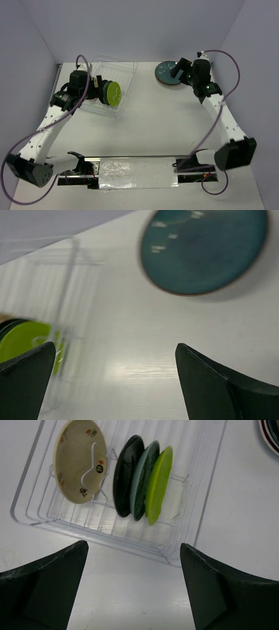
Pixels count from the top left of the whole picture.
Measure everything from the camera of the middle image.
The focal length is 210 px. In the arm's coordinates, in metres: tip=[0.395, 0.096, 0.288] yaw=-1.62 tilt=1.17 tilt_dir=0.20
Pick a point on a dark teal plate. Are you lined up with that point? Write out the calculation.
Dark teal plate: pixel (204, 241)
Spot straight below the gripper: (192, 365)
Gap right in the image ~ 0.044 m
Gap up in the image ~ 0.212 m
Image right, in the arm's axes = (cos(yaw), sin(yaw)) = (cos(-1.62), sin(-1.62)) = (-0.049, -0.999)
Image up, in the arm's axes = (-sin(yaw), cos(yaw)) = (0.999, -0.049)
Move = gap right * image right + gap up * image up = 0.044 * (-0.049, -0.999) + 0.212 * (0.999, -0.049) = (0.210, -0.054) m
Goal = tip + move = (0.395, 0.096) + (0.210, -0.054) = (0.605, 0.042) m
Distance to move = sqrt(0.210**2 + (-0.054)**2) = 0.217 m
Lined up (within 0.02 m)? 0.217 >= 0.02, so no
